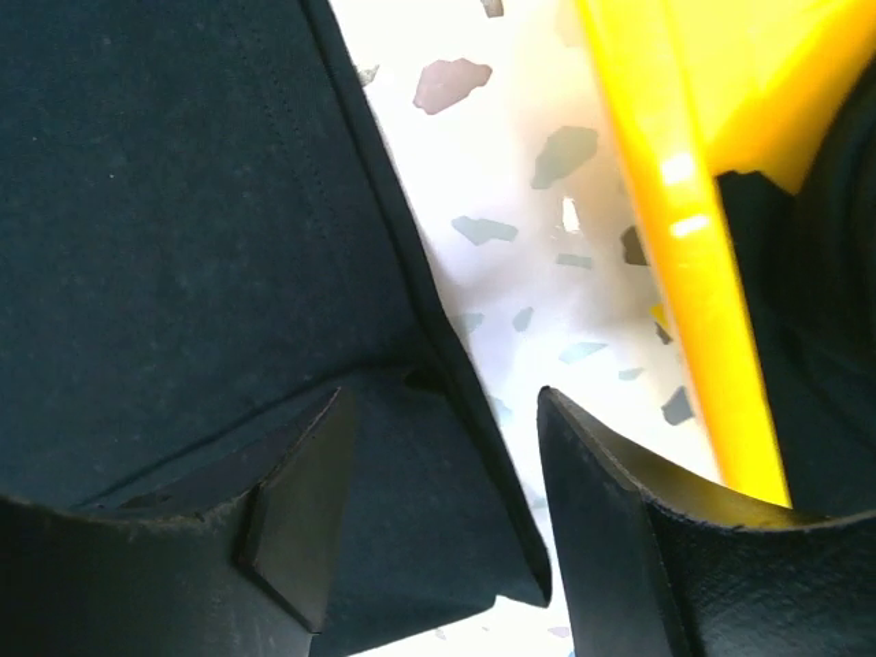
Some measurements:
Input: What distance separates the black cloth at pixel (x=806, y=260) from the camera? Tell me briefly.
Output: 0.125 metres.
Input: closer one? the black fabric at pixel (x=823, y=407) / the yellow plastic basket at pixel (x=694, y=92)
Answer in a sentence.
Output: The yellow plastic basket is nearer the lens.
